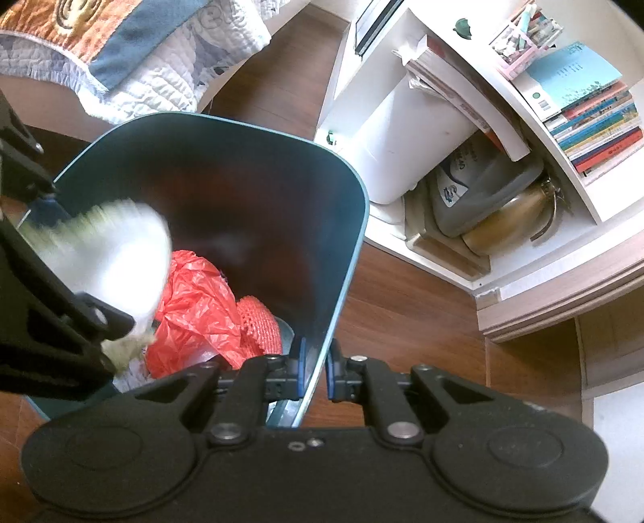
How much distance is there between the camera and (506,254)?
62.0cm

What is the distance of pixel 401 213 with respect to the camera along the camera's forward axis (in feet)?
2.146

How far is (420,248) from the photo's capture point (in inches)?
24.39

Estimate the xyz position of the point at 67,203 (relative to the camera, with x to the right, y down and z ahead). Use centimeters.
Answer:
(-15.6, -4.7, 14.3)

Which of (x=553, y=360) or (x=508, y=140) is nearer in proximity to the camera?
(x=508, y=140)

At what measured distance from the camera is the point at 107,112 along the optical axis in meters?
0.179

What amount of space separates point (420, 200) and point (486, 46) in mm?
373

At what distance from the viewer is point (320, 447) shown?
53 mm

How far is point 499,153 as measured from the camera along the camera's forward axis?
1.480 feet

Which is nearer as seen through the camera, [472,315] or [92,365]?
[92,365]

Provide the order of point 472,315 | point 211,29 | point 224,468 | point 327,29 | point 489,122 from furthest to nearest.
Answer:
1. point 327,29
2. point 472,315
3. point 489,122
4. point 211,29
5. point 224,468

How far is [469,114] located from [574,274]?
1.321ft

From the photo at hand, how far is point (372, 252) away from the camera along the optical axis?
0.593 metres

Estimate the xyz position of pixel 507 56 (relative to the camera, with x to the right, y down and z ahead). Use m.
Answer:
(0.342, -0.389, 0.342)

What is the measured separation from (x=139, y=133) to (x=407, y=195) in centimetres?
61.0

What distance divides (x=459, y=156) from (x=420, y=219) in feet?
0.544

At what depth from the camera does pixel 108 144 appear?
0.151 metres

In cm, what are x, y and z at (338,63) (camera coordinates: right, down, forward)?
(8.3, -68.5, 79.6)

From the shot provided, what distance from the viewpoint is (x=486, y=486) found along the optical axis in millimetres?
38

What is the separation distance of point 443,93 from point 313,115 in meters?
0.393

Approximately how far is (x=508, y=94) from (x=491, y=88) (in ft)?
0.246

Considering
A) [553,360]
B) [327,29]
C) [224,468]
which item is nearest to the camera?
[224,468]

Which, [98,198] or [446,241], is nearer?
[98,198]
